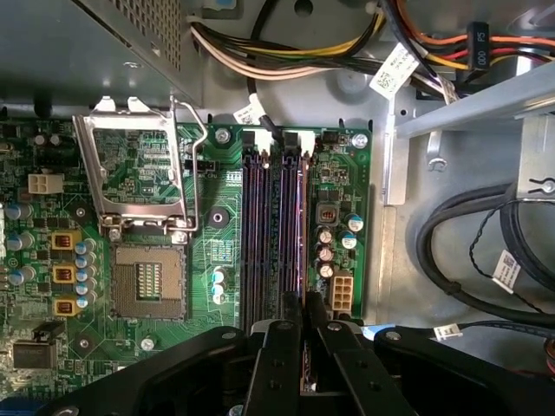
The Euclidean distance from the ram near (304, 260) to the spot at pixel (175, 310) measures 7.7 cm.
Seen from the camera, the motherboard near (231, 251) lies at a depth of 18.6 cm.
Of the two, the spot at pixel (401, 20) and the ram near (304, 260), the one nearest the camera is the spot at pixel (401, 20).
